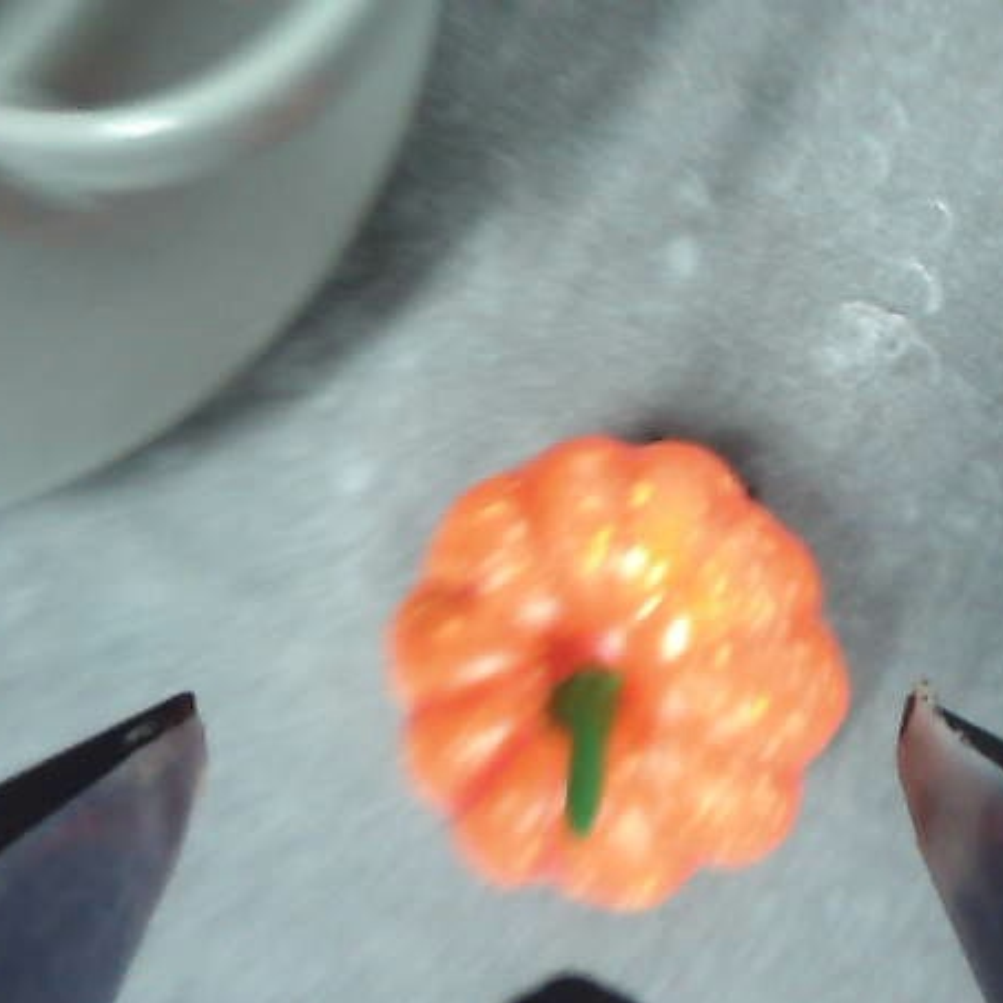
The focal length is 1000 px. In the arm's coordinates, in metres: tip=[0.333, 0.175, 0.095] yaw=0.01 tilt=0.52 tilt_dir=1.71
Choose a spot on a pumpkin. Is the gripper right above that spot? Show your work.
Pumpkin: at (621, 667)
Going straight down, the gripper lands at: (565, 712)
Error right in the picture: about 0.009 m
Error up in the picture: about 0.008 m
Picture right, in the arm's axes = (cos(yaw), sin(yaw)) = (cos(0.01), sin(0.01)) = (1.000, 0.010)
Picture up, in the arm's axes = (-sin(yaw), cos(yaw)) = (-0.010, 1.000)
Move = error right * picture right + error up * picture up = 0.009 * (1.000, 0.010) + 0.008 * (-0.010, 1.000) = (0.009, 0.008) m
Goal = tip + move = (0.333, 0.175) + (0.009, 0.008) = (0.342, 0.183) m
Length of the move = sqrt(0.009^2 + 0.008^2) = 0.012 m
Lined up (within 0.02 m)? 0.012 < 0.02, so yes
